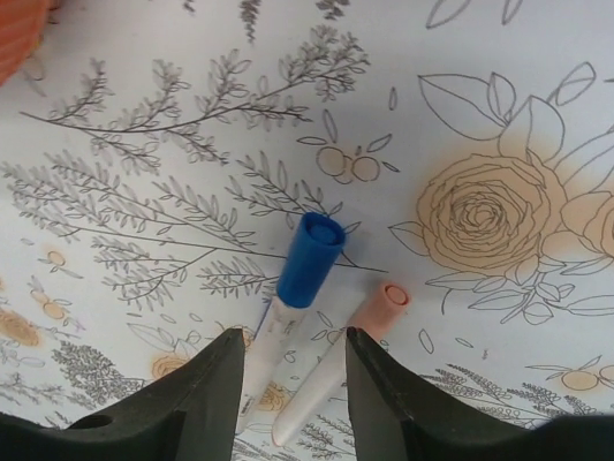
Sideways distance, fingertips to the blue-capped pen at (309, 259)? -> 0.5 cm right.
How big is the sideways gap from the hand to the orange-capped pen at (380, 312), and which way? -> 3.1 cm right.
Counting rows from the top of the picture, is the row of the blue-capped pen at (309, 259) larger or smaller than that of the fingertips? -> Smaller.
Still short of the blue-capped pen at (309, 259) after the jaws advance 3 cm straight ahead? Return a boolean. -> False
